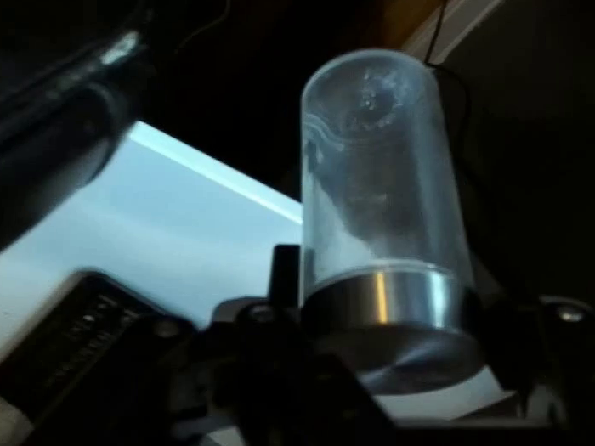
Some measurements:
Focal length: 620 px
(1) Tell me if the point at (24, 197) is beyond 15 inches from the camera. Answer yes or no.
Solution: no
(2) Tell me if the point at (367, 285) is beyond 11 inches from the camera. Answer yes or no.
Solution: no
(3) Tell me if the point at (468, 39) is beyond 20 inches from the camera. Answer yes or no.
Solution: yes
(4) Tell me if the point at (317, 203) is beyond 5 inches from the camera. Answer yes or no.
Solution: yes
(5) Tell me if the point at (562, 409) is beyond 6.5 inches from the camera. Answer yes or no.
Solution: no
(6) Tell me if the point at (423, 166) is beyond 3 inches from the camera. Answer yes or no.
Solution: yes
